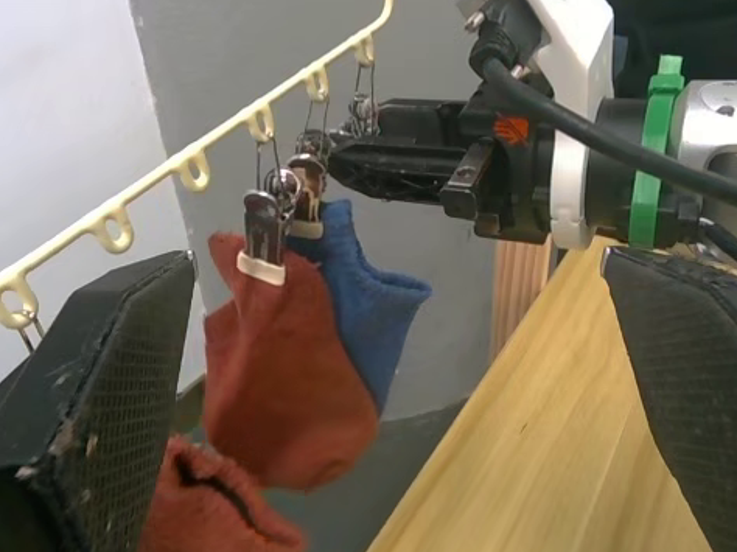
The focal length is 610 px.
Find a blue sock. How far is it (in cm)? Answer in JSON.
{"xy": [377, 302], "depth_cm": 24.9}
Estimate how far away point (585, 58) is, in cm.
17.9
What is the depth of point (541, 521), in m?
0.34
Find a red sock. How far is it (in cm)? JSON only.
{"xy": [289, 409], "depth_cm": 26.5}
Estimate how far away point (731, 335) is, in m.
0.07
